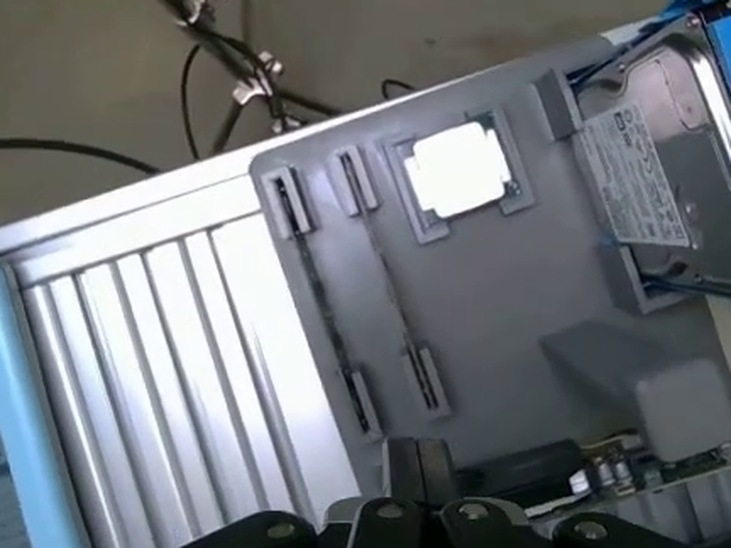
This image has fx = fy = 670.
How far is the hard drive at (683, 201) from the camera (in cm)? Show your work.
Physical span: about 9.9 cm
Edges: (629, 51), (716, 291)
Span in pixels = sqrt((716 - 629)^2 + (291 - 51)^2) = 255 px
Depth = focal length * physical span / span in pixels = 670 * 9.9 / 255 = 26.0 cm
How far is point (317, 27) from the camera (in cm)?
121.1
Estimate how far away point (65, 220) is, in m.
0.368
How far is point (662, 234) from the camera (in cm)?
27.9
